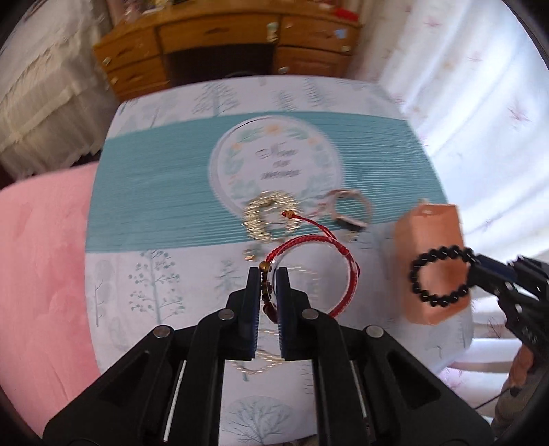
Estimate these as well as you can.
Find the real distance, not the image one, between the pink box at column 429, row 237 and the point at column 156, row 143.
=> I'd say 0.503m.
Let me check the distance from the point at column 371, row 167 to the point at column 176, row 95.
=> They're about 0.414m apart.
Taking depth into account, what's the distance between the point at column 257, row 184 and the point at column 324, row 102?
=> I get 0.243m.
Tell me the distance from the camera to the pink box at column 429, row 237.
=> Maybe 0.287m.
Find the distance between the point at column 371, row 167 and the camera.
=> It's 0.329m away.
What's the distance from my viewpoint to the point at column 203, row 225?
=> 0.273m.
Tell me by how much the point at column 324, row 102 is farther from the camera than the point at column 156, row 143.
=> Around 0.063m deeper.
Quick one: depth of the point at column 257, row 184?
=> Close to 0.300m.
